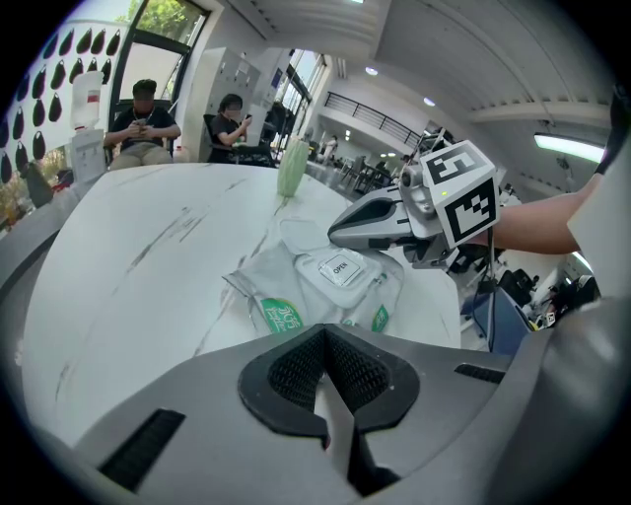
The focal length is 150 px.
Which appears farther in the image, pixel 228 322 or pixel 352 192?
pixel 352 192

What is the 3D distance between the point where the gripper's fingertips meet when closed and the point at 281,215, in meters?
0.20

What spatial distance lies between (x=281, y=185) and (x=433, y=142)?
2.80m

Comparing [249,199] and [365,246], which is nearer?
[365,246]

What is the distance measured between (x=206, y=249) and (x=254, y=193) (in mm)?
190

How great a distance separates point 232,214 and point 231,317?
16.3 centimetres

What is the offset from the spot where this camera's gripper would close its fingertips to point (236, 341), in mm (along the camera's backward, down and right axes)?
(22, 11, -67)

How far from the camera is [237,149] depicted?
128.5 centimetres

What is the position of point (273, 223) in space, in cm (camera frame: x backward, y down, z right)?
(-23.0, -4.5, -7.2)

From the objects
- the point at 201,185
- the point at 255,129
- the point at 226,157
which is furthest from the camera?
the point at 255,129

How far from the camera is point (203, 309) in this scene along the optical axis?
0.10 metres

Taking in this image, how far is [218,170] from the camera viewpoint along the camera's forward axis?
1.071 feet

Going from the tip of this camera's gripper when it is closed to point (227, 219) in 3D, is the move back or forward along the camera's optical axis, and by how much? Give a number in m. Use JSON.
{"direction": "forward", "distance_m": 0.082}

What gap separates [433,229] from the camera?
12.4 cm

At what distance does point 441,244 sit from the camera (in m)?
0.13

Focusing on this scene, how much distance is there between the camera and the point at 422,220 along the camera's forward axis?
0.13m

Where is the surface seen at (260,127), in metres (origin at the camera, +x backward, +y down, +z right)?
(-2.267, -2.381, -1.115)

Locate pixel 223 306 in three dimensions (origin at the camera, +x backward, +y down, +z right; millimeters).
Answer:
(-104, 44, -77)

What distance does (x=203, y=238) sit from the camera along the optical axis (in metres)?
0.15

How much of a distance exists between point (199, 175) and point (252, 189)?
14.1cm

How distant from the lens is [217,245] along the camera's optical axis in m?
0.15

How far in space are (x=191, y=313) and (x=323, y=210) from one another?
12.81 inches

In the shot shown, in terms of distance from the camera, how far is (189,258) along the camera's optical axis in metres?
0.12

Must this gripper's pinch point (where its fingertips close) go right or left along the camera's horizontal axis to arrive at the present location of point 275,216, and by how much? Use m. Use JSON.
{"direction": "left", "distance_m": 0.083}

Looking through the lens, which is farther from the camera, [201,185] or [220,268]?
[201,185]

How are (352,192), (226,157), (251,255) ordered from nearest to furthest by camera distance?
(251,255) < (226,157) < (352,192)

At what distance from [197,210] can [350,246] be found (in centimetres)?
22.4
